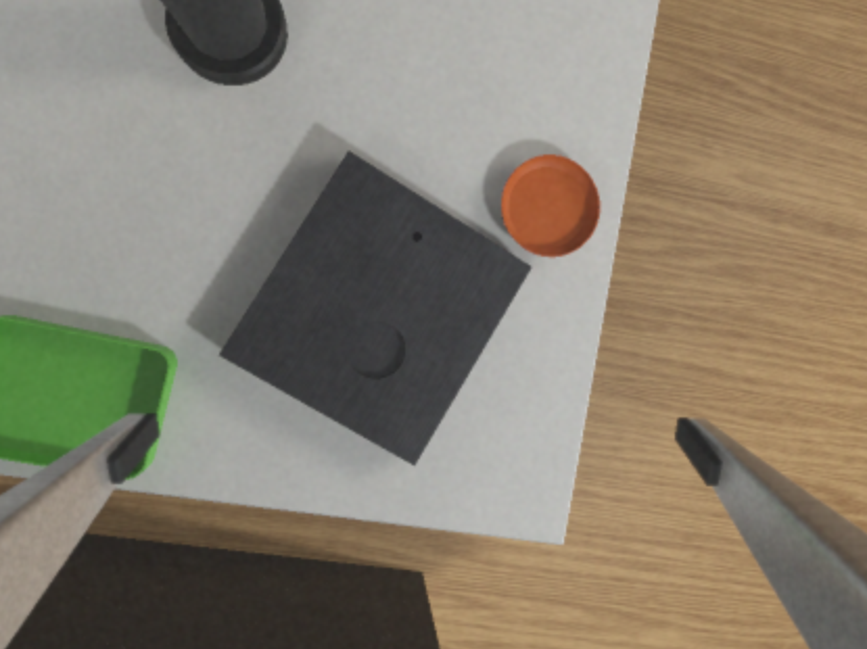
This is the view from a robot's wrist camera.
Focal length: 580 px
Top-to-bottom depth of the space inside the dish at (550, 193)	1.0 centimetres
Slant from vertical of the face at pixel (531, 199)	90 degrees
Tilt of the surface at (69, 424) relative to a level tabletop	0 degrees
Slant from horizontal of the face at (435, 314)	0 degrees
